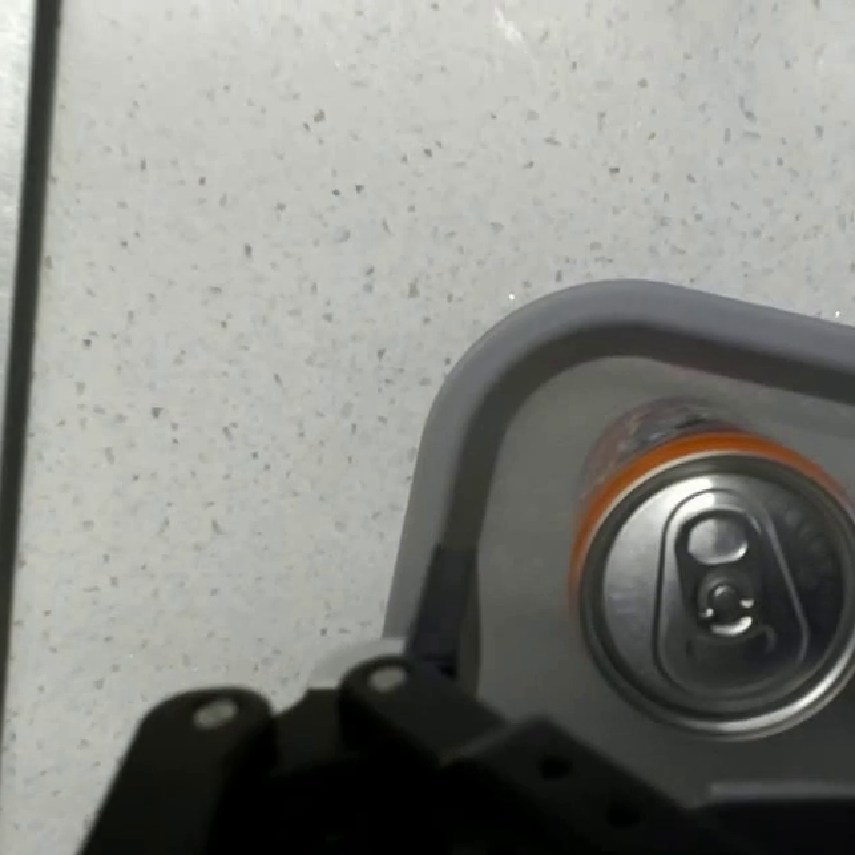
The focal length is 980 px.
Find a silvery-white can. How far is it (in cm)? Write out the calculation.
Pixel: (722, 576)
Endpoints: (641, 708), (785, 448)
Span in pixels = √((785 − 641)² + (708 − 448)²) = 297 px
True span ≈ 6.2 cm
Distance = focal length × true span ÷ span in pixels = 980 × 6.2 ÷ 297 = 20.5 cm
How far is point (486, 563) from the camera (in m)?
0.28
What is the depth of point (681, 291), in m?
0.26
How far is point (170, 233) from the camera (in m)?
0.27
